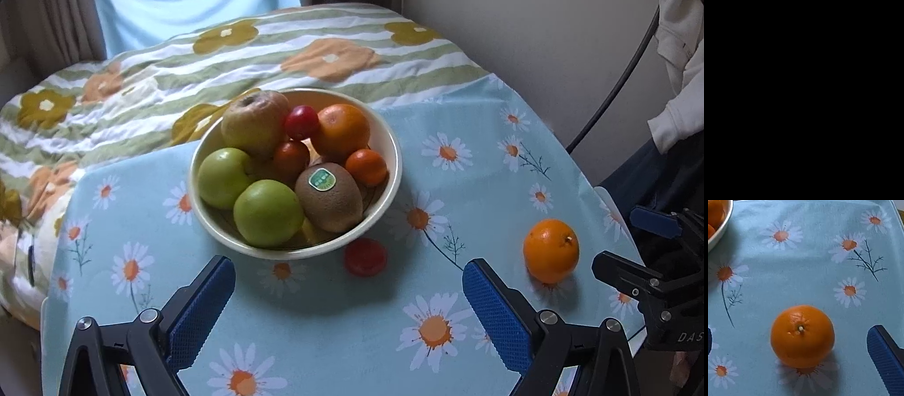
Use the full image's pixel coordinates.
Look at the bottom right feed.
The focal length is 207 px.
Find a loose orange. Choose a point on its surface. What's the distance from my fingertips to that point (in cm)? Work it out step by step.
Where the fingertips would meet: at (789, 328), depth ≈ 12.9 cm
Loose orange: at (802, 336), depth ≈ 16.7 cm
Ahead = object depth - fingertip depth = 16.7 - 12.9 = 3.8 cm
Right of the fingertips ≈ 1.2 cm
Down from the fingertips ≈ 1.7 cm
Straight-line distance = √(ahead² + right² + down²) = √(3.8² + 1.2² + 1.7²) = 4.3 cm
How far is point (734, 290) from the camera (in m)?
0.253
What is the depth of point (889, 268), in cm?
25.4
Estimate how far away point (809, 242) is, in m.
0.288
